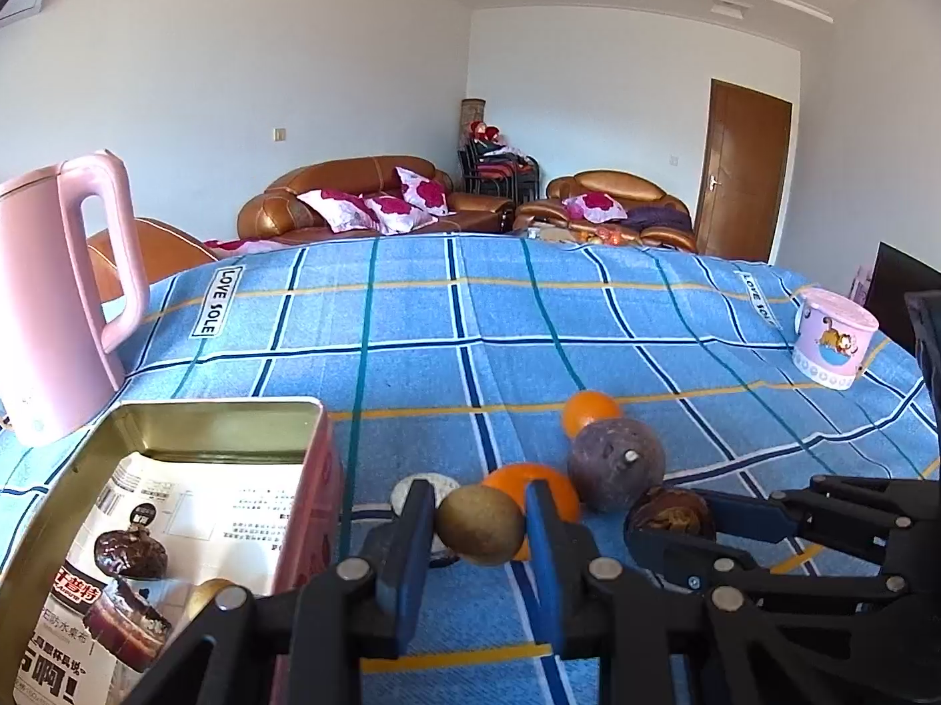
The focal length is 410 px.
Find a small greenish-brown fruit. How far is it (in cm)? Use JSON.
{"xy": [477, 521], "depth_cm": 11.0}
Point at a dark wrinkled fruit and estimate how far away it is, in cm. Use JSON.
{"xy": [615, 458], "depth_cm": 17.4}
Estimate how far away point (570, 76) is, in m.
3.163
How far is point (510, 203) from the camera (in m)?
3.279
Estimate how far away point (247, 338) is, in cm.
30.6
